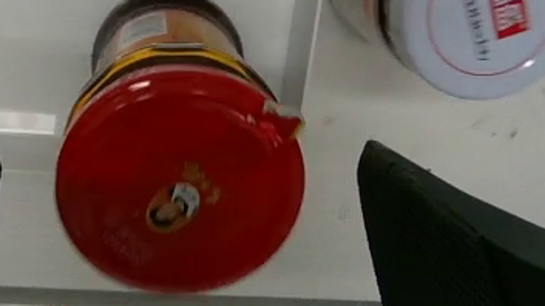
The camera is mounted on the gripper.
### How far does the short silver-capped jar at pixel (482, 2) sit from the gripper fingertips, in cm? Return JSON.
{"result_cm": 11.2}

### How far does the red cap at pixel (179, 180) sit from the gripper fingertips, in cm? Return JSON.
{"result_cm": 0.7}

